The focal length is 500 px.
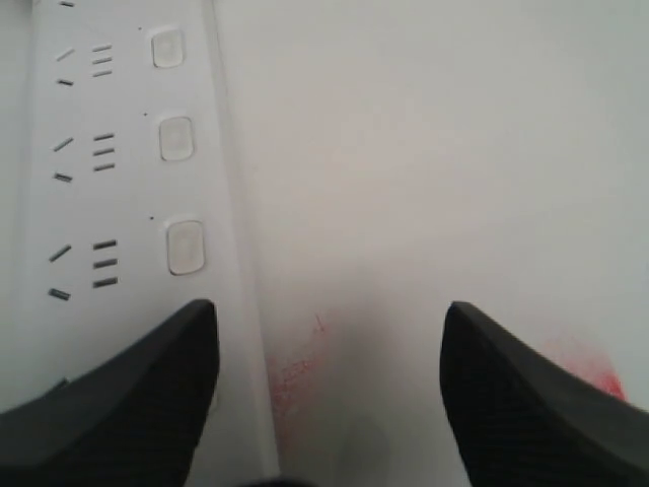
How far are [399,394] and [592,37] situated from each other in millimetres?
173

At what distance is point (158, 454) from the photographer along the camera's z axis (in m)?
0.085

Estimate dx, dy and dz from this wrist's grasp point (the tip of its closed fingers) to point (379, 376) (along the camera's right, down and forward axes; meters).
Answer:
(0.017, 0.017, 0.046)

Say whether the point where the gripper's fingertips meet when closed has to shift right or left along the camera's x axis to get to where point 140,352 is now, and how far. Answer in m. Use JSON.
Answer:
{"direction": "left", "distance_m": 0.034}

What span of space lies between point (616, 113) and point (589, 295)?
0.079m

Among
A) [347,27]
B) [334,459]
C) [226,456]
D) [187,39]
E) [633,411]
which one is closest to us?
[633,411]

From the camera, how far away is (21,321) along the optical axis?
152 millimetres

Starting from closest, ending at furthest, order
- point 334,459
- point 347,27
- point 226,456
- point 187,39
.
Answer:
point 226,456, point 334,459, point 187,39, point 347,27

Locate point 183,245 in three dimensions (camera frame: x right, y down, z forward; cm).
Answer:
(-4.4, 0.7, 15.8)

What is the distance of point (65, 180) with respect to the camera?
17.0 cm

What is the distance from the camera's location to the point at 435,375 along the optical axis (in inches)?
6.49

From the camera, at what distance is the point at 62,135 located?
0.178 m

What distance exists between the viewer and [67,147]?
176 mm

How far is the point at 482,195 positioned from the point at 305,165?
69 millimetres

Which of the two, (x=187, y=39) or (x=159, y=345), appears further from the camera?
(x=187, y=39)

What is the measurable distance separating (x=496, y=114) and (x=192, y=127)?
0.395ft

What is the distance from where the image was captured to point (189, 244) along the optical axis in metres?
0.159

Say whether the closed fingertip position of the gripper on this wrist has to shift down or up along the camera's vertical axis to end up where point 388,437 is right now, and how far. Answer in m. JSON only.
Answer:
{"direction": "down", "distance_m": 0.034}

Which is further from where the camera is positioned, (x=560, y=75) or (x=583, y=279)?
(x=560, y=75)

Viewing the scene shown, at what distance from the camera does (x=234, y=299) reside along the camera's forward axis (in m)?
0.152

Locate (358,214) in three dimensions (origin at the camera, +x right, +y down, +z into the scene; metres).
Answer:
(0.013, -0.003, 0.190)

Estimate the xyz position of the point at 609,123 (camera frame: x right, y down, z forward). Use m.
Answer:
(0.113, -0.039, 0.200)

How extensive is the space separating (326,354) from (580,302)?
8.9cm

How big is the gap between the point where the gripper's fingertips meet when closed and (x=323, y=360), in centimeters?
5.0

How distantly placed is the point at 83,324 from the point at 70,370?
0.013m

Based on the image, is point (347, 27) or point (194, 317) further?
point (347, 27)

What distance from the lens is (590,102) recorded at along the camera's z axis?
8.04 inches
